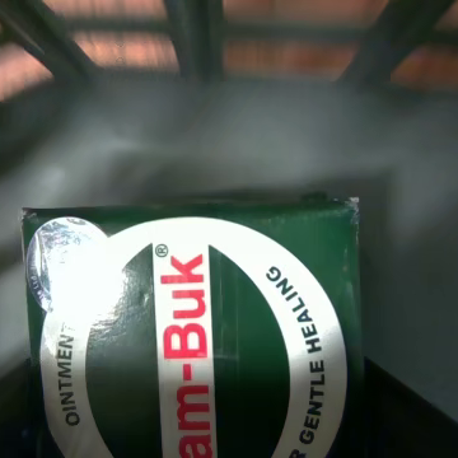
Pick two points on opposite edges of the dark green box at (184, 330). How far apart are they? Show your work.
Physical span ≈ 5.6 cm
Edges: (29, 335), (360, 326)
Span in the image = √((360 - 29)² + (335 - 326)²) = 331 px
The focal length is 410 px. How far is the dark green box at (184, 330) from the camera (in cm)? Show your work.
Distance from the camera = focal length × physical span / span in the image = 410 × 5.6 / 331 = 6.9 cm
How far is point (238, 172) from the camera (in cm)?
10.6
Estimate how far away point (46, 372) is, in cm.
7.0
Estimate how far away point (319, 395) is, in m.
0.07
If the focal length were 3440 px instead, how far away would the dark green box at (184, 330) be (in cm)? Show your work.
Distance from the camera = focal length × physical span / span in the image = 3440 × 5.6 / 331 = 58.2 cm
